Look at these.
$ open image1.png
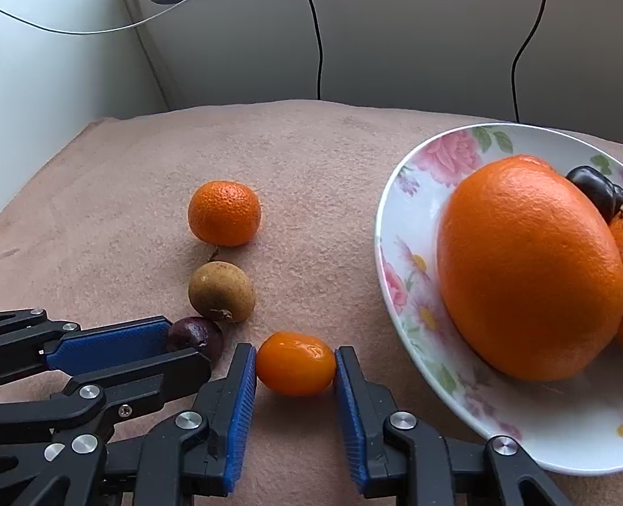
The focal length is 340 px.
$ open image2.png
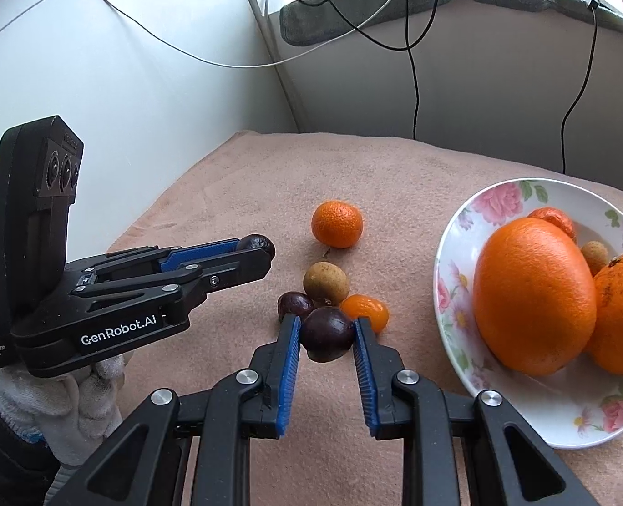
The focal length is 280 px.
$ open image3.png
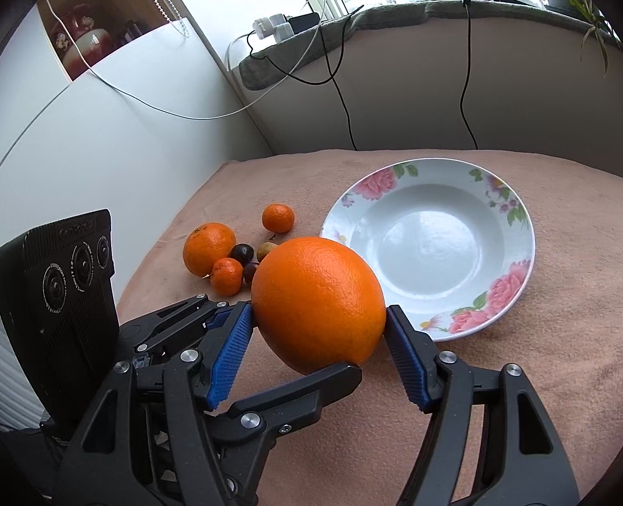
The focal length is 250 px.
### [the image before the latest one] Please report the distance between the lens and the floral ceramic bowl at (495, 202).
158 mm

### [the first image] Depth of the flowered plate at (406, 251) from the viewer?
128 mm

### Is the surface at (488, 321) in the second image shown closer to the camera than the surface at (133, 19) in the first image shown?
yes

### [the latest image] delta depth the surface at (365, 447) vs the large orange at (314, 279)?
26 mm

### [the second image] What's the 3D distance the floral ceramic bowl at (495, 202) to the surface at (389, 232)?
83 mm

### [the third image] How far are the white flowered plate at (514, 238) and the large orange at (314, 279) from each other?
158 mm

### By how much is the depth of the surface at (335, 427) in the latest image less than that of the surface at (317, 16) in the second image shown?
185 mm

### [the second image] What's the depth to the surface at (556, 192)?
143 mm

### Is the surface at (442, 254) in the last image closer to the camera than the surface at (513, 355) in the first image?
no

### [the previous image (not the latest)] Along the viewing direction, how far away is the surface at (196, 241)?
273 mm

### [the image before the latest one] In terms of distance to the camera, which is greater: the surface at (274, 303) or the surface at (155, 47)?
the surface at (155, 47)

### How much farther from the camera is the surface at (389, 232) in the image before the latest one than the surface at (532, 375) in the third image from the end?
123 mm

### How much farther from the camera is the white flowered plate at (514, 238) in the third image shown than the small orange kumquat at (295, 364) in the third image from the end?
30 mm

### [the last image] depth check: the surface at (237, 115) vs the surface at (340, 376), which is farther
the surface at (237, 115)

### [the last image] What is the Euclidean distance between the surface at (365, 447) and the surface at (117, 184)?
514 mm

